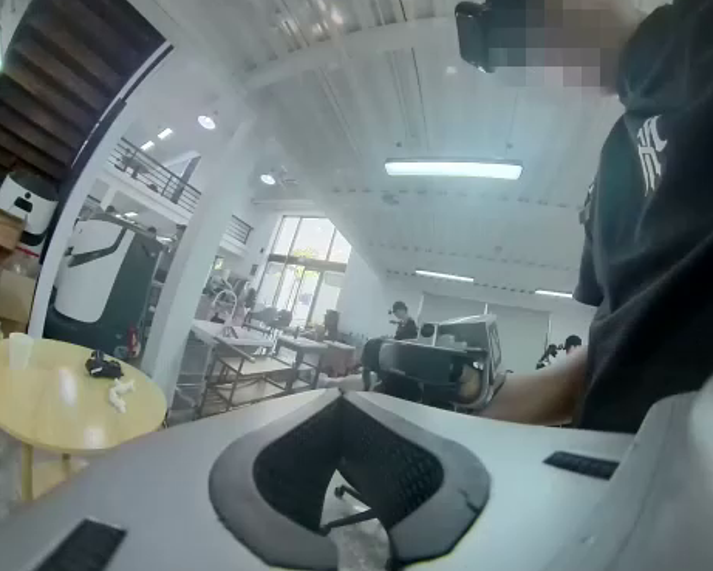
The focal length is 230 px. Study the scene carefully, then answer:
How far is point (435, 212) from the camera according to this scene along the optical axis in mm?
2987

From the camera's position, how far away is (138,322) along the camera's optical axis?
4.726 ft

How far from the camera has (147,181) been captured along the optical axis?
4.79 meters

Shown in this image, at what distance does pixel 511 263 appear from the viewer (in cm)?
390.4

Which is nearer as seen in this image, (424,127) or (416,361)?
(416,361)

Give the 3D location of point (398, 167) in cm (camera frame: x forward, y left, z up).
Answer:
(193.3, -38.2, 104.8)

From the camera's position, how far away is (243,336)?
1970mm

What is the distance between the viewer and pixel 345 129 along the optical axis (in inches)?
78.82

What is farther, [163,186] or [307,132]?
[163,186]

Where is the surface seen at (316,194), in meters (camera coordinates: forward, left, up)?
(2.812, 0.508, 1.162)

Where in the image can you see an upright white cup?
[20, 352]

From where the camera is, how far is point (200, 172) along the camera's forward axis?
19.234ft

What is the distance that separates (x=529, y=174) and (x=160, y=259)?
3.46 meters

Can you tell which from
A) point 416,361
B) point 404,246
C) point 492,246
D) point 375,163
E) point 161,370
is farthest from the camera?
point 404,246

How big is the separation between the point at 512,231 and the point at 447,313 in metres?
3.30

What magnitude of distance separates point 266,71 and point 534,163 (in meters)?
2.44

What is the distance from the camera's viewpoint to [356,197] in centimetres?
306.9

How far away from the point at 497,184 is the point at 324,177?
2.07 m
